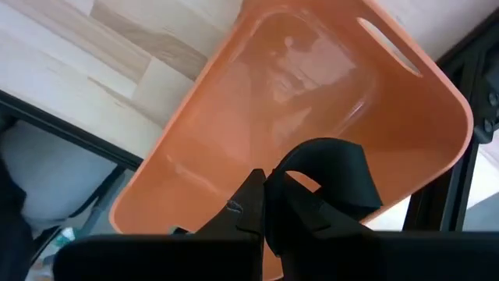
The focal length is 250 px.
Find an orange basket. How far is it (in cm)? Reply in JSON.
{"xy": [233, 148], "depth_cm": 24.0}
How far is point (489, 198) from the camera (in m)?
0.271
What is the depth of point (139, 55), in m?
0.192
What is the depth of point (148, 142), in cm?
24.1
